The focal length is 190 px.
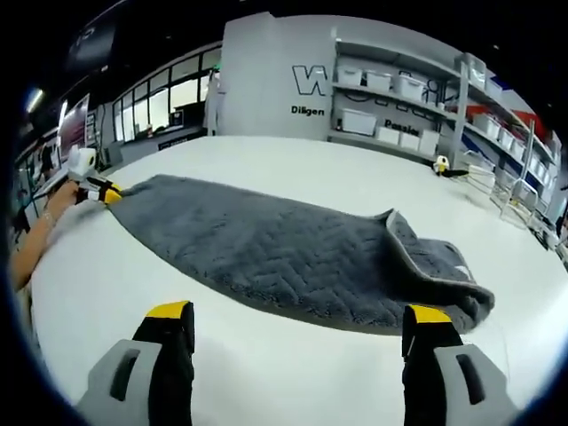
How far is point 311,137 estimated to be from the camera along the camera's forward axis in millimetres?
2460

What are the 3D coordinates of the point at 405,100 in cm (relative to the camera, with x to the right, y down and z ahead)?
(114.3, -125.0, 139.4)

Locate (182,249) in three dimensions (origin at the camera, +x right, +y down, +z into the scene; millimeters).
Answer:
(-136, 34, 198)

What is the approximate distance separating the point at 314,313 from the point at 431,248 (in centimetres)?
20.8

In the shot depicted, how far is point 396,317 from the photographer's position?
0.140 meters

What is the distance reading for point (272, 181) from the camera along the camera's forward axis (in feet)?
1.307

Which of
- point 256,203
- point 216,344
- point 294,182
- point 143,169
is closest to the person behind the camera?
point 216,344

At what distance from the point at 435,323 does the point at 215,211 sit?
291 millimetres

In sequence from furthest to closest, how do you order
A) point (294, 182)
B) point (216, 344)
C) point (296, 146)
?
point (296, 146), point (294, 182), point (216, 344)

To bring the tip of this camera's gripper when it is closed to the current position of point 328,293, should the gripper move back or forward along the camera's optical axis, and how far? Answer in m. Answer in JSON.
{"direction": "forward", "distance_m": 0.036}

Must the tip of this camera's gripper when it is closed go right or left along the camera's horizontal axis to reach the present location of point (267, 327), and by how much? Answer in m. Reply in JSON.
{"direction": "left", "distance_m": 0.034}

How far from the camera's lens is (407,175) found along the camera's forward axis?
0.563 metres

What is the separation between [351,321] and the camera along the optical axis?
0.466 feet

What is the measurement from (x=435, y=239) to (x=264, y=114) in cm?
274.7

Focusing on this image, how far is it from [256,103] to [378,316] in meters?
2.866

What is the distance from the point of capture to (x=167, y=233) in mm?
220

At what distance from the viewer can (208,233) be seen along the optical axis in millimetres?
227

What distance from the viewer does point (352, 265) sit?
7.57 inches

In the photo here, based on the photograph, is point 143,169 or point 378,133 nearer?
point 143,169

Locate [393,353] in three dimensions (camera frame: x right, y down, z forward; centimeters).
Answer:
(8.4, 11.2, 11.4)

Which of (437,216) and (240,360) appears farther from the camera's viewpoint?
(437,216)

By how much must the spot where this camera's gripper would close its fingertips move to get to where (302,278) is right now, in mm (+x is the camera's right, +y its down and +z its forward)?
(-4, 0, 51)

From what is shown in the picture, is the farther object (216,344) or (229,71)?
(229,71)

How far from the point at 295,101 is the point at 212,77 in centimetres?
128.0

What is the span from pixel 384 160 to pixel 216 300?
0.792 metres

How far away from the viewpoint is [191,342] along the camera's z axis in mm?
74

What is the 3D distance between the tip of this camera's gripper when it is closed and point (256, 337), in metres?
0.057
